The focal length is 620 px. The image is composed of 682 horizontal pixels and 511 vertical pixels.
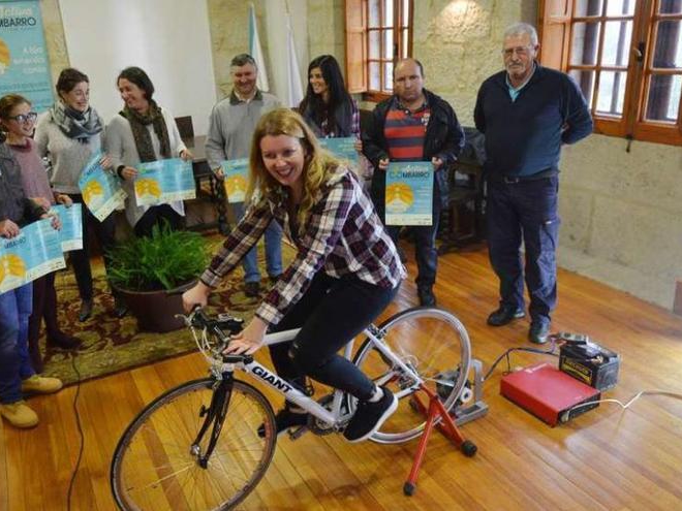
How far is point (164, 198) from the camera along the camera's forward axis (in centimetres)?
343

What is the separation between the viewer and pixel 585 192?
4056 mm

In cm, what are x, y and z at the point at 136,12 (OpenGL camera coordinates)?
(-190, 226, -577)

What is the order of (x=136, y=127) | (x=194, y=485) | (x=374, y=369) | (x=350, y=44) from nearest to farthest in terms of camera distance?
(x=194, y=485), (x=374, y=369), (x=136, y=127), (x=350, y=44)

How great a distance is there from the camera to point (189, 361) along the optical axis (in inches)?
126

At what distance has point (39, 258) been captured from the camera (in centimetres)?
261

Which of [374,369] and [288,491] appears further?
[374,369]

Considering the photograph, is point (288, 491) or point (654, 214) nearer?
point (288, 491)

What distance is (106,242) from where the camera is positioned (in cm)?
353

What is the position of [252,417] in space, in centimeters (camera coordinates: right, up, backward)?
(-31, -57, -219)

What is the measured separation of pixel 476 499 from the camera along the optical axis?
2165 millimetres

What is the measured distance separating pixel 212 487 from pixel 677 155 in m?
3.02

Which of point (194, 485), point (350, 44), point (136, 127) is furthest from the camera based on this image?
point (350, 44)

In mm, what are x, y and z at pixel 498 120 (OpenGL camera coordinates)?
(794, 682, -3093)

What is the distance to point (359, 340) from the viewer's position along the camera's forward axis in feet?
11.0

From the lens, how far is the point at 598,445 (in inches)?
95.1

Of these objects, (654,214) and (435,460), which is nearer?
(435,460)

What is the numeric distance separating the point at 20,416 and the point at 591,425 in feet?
7.94

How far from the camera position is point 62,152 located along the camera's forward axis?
323 cm

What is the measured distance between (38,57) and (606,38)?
4610 mm

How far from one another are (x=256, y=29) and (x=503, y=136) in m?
3.98

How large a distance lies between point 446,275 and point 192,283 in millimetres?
1745

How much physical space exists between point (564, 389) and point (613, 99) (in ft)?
6.98
